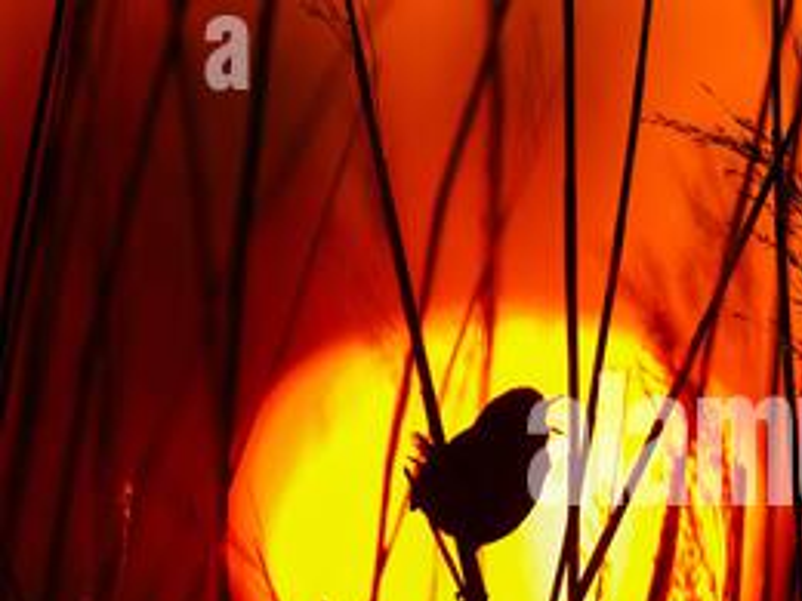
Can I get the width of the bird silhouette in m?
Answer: 0.07 metres.
